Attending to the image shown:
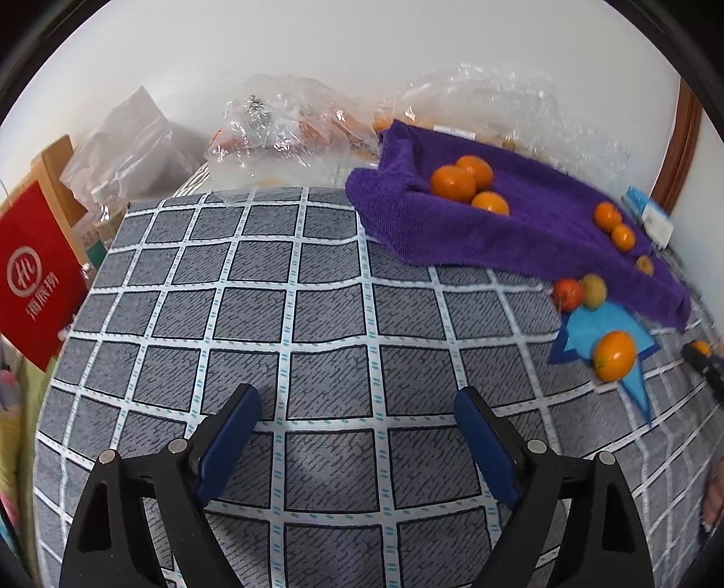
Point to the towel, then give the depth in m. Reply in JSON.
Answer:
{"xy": [521, 226], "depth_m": 0.147}

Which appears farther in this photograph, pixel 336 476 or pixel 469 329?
pixel 469 329

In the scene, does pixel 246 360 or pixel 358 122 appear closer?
pixel 246 360

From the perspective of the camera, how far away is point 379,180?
0.484ft

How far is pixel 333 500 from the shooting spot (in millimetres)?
86

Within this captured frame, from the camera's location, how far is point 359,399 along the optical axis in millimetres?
114

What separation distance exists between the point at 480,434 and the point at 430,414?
0.031 m

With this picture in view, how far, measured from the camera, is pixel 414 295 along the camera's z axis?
15.2cm

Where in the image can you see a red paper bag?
(32, 276)

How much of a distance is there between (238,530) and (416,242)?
168 millimetres

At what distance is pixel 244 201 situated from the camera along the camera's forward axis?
19.3cm

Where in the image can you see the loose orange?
(614, 355)

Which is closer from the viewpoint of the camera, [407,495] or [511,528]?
[511,528]

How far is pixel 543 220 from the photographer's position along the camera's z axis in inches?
8.69

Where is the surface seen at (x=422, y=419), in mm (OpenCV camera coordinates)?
(27, 44, 109)

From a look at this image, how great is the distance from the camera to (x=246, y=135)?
0.214 m

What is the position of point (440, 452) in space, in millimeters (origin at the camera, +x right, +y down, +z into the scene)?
(33, 56, 100)

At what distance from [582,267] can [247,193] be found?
0.870ft

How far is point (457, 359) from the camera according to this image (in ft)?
0.426

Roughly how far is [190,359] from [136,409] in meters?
0.040
